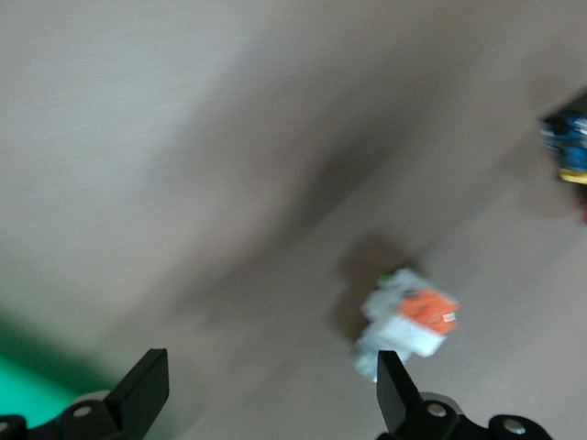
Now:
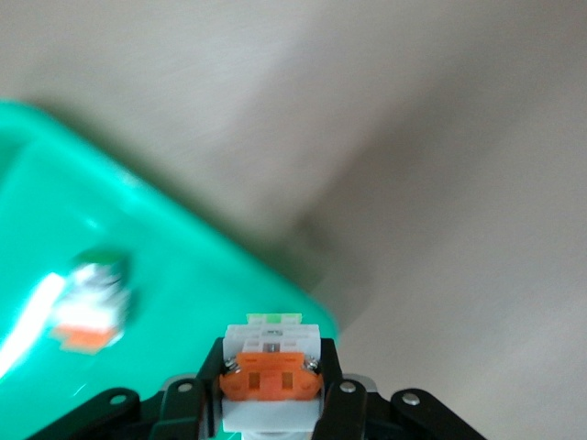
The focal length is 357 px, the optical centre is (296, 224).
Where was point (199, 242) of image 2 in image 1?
out of view
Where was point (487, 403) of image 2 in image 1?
out of view
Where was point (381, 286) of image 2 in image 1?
[222, 389]
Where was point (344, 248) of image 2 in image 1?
[174, 347]
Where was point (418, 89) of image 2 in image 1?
[253, 175]
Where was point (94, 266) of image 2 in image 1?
out of view
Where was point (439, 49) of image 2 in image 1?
[275, 134]
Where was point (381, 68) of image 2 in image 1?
[208, 149]
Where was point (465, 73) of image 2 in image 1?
[305, 162]
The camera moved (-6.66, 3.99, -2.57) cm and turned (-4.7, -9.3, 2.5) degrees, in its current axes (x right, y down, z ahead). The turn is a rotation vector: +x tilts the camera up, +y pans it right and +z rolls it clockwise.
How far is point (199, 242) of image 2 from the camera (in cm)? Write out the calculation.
Same point in image 1: out of view, so can't triangulate
Depth ≈ 21.4 cm
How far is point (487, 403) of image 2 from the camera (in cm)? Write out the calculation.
Same point in image 1: out of view, so can't triangulate
Depth ≈ 30.1 cm
